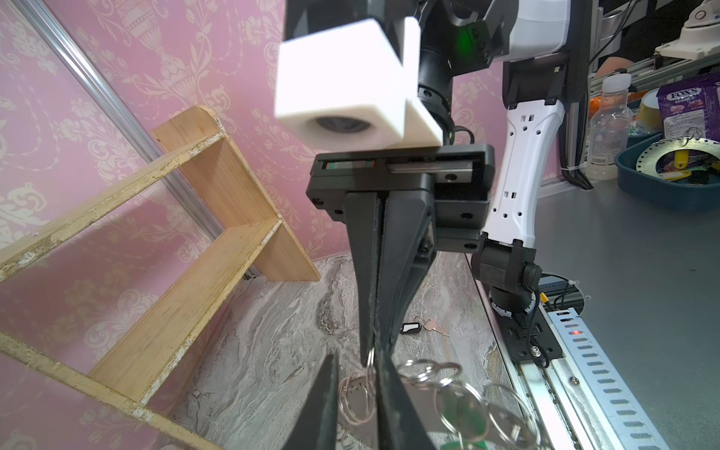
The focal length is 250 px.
### Point to the black fob, then give the depth in inches.
x=411, y=328, 19.6 inches

